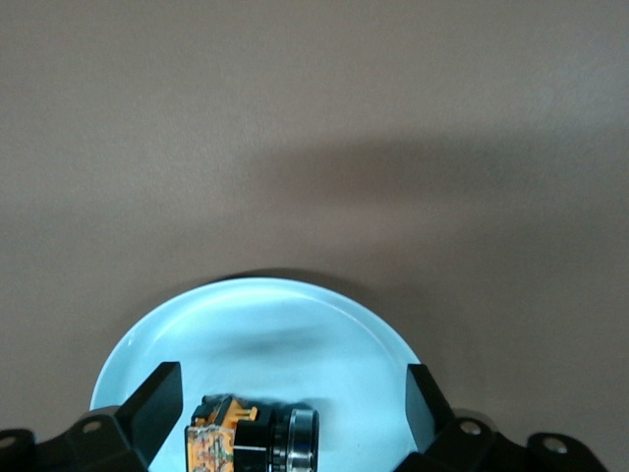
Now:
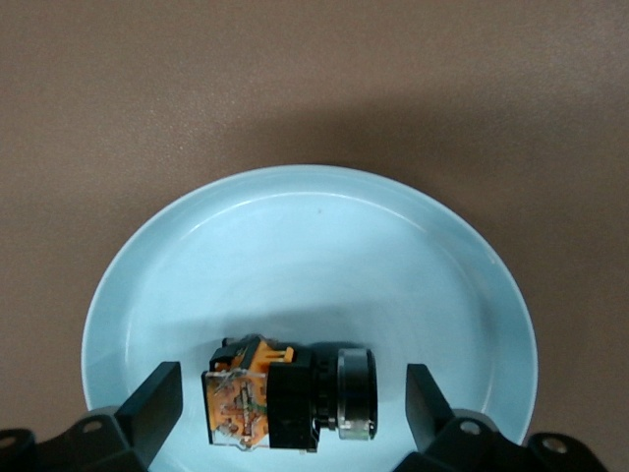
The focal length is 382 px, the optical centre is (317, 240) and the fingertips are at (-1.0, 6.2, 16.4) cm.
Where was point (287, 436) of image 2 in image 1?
out of view
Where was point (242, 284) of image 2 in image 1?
[220, 355]
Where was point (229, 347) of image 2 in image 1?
[207, 405]
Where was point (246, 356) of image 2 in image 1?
[220, 413]
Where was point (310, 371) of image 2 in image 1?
[268, 428]
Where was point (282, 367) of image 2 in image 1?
[247, 425]
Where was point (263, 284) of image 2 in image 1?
[237, 355]
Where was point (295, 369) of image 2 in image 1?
[256, 427]
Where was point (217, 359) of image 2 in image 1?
[197, 415]
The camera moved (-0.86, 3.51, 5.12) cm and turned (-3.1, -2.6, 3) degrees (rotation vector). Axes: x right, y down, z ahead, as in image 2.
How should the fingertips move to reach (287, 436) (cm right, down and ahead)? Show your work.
Same point in image 1: out of view, so can't triangulate
Depth by eye ≈ 14.5 cm
Right of the camera = (x - centre x) · depth / focal length = (287 - 317) · 14.5 / 382 = -1.1 cm
Down from the camera = (y - centre y) · depth / focal length = (436 - 240) · 14.5 / 382 = 7.4 cm
From the fingertips = (right, down, depth) - fingertips = (-1.1, 7.4, 14.5) - (-1.0, 6.2, 16.4) = (-0.1, 1.2, -1.9) cm
Between the fingers? maybe
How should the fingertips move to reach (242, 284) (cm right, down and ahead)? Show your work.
Same point in image 1: (220, 355)
Lens distortion: small
Without the rotation = (220, 355) rotated by (3.1, 2.6, -3) degrees = (245, 336)
Parallax in y = 336 - 284 = 52 px
Pixels from centre = 336 - 240 = 96 px
Depth = (focal length · move down - pixels from centre · move ahead) / parallax = (382 · 3.51 - 96 · 5.12) / 52 = (1340.82 - 491.52) / 52 = 849.3 / 52 = 16.3 cm
Right of the camera = (x - centre x) · depth / focal length = (242 - 317) · 16.3 / 382 = -3.2 cm
Down from the camera = (y - centre y) · depth / focal length = (284 - 240) · 16.3 / 382 = 1.9 cm
From the fingertips = (right, down, depth) - fingertips = (-3.2, 1.9, 16.3) - (-1.0, 6.2, 16.4) = (-2.2, -4.3, -0.1) cm
Between the fingers? no
